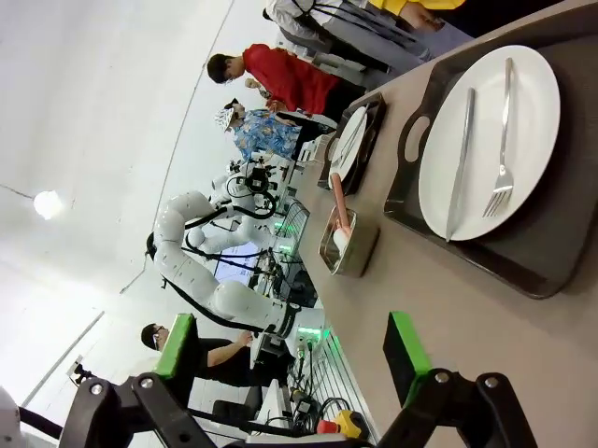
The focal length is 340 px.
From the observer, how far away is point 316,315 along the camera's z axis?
1.145m

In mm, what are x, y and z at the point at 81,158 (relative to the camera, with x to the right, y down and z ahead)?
(-3526, -1153, 4534)

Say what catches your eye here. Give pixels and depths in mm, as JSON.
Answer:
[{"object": "plate", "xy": [486, 140], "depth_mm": 359}]

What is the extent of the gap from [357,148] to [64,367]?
130.28 inches

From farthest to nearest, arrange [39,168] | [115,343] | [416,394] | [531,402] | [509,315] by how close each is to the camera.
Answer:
1. [39,168]
2. [115,343]
3. [509,315]
4. [531,402]
5. [416,394]

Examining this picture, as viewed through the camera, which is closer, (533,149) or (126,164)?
(533,149)

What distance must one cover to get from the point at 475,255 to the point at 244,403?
354.9 cm

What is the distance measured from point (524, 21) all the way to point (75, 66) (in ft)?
19.372

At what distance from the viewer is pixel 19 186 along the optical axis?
4.189 metres

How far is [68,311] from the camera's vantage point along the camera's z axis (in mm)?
3310

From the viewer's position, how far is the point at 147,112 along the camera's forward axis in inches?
185.07

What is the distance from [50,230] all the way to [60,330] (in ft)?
8.179

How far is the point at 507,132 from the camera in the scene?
318mm

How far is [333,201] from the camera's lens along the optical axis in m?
1.019

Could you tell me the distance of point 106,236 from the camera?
490.8 centimetres

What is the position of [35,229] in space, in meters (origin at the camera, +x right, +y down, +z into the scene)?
(-4.439, -0.015, 4.382)

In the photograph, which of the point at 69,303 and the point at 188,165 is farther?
the point at 188,165

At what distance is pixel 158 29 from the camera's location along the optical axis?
4336mm
